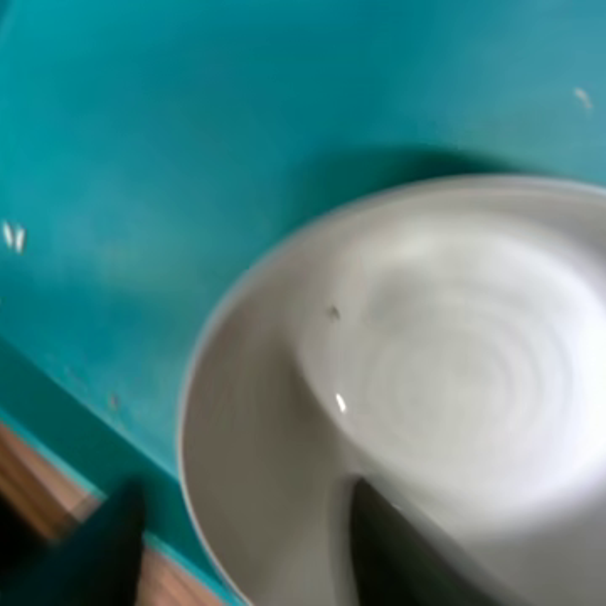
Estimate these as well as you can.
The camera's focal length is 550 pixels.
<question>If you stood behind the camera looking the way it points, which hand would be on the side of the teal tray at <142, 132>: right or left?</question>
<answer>left</answer>
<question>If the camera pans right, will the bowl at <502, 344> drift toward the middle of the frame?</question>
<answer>yes</answer>
